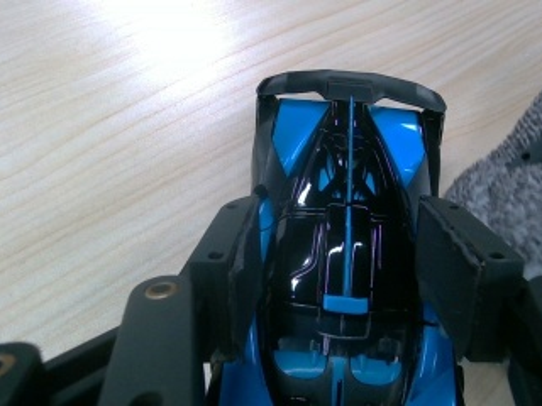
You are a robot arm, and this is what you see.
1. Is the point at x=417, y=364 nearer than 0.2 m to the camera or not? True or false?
true
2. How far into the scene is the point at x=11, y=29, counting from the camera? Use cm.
approx. 20.3 cm
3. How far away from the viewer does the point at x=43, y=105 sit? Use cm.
approx. 17.6 cm
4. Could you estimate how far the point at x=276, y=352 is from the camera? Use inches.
approx. 3.2 in
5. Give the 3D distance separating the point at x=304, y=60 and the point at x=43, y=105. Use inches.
approx. 4.9 in
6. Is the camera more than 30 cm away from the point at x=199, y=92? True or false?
false
